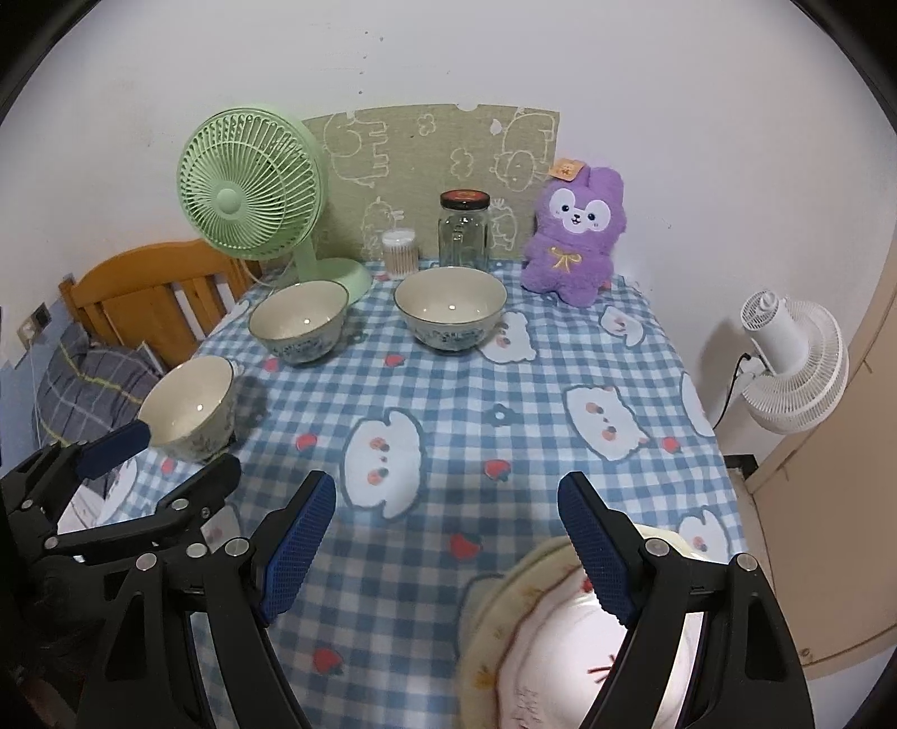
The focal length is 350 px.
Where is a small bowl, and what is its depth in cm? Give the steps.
Location: (449, 307)
Edges: (399, 309), (502, 309)
Size in pixels = 502 - 399 = 103 px
True size ≈ 11.5 cm
Distance = focal length × true size / size in pixels = 350 × 11.5 / 103 = 39.1 cm
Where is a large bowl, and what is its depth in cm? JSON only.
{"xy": [188, 411], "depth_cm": 31.0}
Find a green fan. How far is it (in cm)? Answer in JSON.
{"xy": [253, 170], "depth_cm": 27.6}
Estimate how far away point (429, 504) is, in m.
0.277
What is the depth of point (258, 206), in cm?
30.9
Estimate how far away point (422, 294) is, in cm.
41.1
